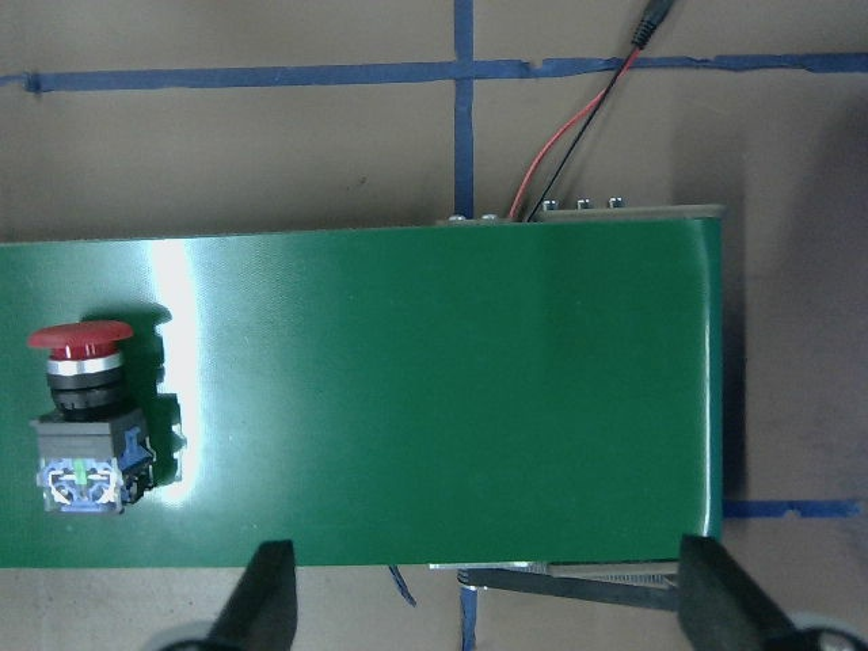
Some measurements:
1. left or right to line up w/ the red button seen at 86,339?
Left.
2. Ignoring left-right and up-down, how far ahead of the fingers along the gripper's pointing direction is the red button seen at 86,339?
113 millimetres.
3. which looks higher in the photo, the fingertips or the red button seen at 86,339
The red button seen at 86,339.
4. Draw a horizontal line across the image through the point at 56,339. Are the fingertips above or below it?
Below.
